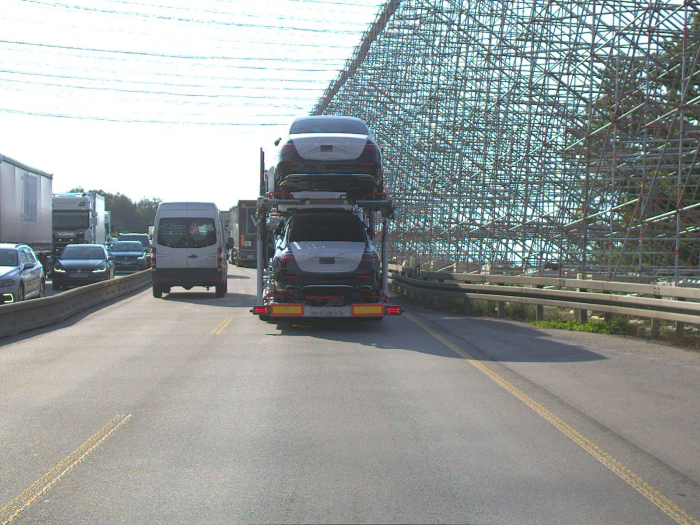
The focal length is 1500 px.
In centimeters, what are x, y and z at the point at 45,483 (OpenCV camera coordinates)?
(-191, 137, 941)

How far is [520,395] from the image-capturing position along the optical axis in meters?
15.2

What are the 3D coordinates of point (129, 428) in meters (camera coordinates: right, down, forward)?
(-1.80, 1.35, 12.27)

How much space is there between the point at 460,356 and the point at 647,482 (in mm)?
10704

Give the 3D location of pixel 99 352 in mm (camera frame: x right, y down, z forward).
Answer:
(-3428, 1223, 20540)

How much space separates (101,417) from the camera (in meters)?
13.2

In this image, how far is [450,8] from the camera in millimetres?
67628

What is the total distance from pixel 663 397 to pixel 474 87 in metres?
50.8

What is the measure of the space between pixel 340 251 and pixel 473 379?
8.50 metres

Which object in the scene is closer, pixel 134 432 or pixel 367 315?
pixel 134 432

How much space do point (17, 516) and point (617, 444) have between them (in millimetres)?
5025

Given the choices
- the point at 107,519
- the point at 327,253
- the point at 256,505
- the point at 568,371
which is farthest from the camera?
the point at 327,253

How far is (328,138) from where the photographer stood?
25099 millimetres

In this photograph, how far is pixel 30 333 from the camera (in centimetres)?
2463

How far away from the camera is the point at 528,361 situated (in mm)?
19608

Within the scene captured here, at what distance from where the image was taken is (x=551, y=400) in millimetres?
14609

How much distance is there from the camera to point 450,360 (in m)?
19.5

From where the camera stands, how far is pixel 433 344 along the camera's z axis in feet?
74.4

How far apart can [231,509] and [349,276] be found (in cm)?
1838

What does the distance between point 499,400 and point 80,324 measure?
14383 mm

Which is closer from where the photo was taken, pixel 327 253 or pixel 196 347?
pixel 196 347

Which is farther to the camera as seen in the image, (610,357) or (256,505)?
(610,357)

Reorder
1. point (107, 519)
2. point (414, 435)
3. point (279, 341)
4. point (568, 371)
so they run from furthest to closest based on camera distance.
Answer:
point (279, 341), point (568, 371), point (414, 435), point (107, 519)
